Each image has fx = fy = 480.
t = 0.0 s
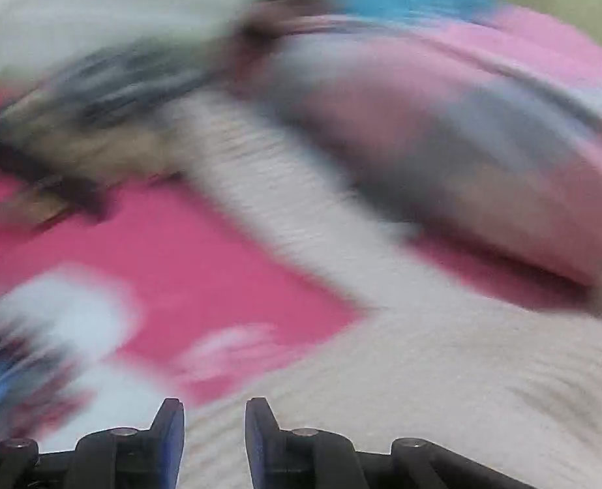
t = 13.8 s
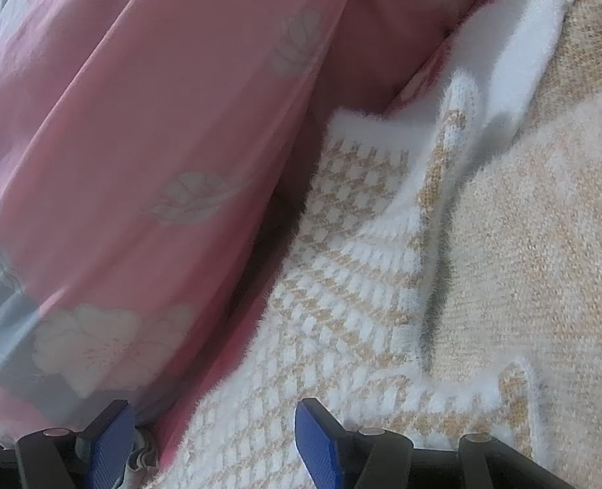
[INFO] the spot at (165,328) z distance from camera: 0.328 m.
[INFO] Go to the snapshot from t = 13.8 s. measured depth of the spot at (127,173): 0.230 m.
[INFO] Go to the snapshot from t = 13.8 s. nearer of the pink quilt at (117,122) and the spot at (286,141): The pink quilt at (117,122).
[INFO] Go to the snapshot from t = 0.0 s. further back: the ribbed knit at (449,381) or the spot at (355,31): The spot at (355,31).
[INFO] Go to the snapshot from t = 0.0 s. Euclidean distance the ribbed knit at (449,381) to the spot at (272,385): 0.137 m.
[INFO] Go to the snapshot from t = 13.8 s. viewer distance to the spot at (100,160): 0.219 m.
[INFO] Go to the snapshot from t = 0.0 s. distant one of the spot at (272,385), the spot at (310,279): The spot at (310,279).
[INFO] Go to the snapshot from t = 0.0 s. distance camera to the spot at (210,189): 0.516 m.
